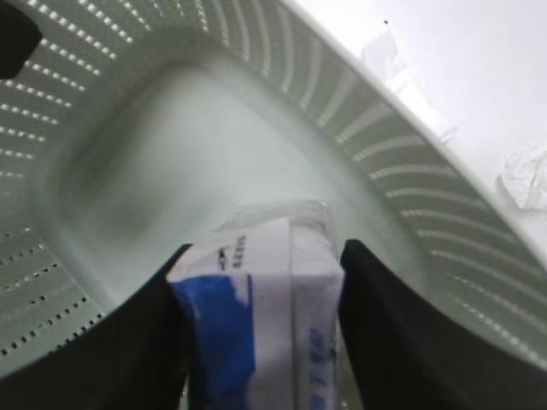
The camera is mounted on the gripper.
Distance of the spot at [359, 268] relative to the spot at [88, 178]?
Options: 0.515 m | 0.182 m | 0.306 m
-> 0.182 m
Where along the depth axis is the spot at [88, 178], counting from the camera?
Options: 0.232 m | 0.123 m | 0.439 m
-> 0.232 m
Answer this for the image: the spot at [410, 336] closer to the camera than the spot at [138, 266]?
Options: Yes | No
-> Yes
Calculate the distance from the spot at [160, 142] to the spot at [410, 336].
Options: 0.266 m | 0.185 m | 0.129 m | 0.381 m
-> 0.185 m
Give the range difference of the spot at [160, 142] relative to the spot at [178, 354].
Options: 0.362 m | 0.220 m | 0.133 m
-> 0.133 m
